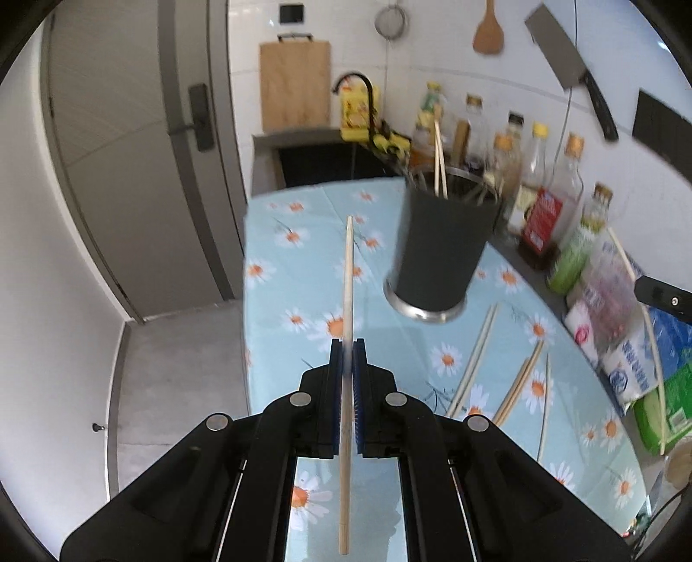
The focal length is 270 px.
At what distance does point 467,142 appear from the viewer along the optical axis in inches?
16.99

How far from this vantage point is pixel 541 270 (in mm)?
396

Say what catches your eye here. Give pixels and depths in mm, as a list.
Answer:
- daisy tablecloth (277, 311): 328 mm
- chopstick (348, 276): 154 mm
- black utensil holder (445, 250): 256 mm

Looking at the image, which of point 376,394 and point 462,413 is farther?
point 462,413

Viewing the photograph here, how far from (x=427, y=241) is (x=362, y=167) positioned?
2.459 feet

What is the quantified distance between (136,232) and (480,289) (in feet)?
4.381

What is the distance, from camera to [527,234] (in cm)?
40.0

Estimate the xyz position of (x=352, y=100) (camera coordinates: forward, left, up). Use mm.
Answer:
(818, -23, 663)

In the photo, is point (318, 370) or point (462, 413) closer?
point (318, 370)

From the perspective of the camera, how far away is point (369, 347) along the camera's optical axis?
0.962 feet

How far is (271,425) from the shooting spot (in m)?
0.065

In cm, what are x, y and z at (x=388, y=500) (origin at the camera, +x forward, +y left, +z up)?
(17.3, -3.7, -19.2)

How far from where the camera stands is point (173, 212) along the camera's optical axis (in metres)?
0.968

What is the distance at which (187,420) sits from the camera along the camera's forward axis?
0.941 m

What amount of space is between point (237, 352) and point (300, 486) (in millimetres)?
1177

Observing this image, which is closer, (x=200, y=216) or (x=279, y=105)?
(x=279, y=105)

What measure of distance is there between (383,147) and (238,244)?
0.795 meters

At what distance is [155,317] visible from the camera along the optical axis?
131.9 centimetres
